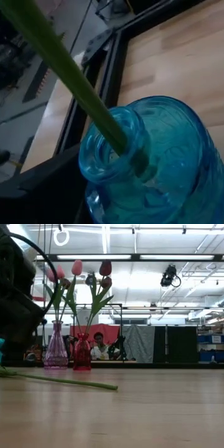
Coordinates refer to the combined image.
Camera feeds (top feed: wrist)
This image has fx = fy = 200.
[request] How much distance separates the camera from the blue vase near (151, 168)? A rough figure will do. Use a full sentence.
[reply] Relative to the camera, the blue vase near (151, 168) sits at a depth of 8 cm.
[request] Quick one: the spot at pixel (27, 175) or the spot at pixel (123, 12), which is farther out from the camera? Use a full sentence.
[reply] Of the spot at pixel (123, 12) and the spot at pixel (27, 175), the camera is farther from the spot at pixel (123, 12).
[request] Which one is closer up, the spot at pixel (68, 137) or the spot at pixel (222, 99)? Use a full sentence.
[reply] In this photo, of the spot at pixel (68, 137) and the spot at pixel (222, 99), the one closer to the camera is the spot at pixel (222, 99).
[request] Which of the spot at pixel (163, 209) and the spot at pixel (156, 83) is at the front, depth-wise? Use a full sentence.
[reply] Of the spot at pixel (156, 83) and the spot at pixel (163, 209), the one nearer the lens is the spot at pixel (163, 209).
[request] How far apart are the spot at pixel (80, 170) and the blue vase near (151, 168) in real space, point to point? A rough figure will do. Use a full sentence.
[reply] The estimated distance from the blue vase near (151, 168) to the spot at pixel (80, 170) is 3 cm.
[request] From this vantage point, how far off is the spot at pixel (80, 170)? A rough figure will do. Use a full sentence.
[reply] The depth of the spot at pixel (80, 170) is 9 cm.
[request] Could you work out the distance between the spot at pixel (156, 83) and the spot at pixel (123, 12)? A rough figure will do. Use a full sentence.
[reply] As the crow flies, the spot at pixel (156, 83) to the spot at pixel (123, 12) is 252 cm.
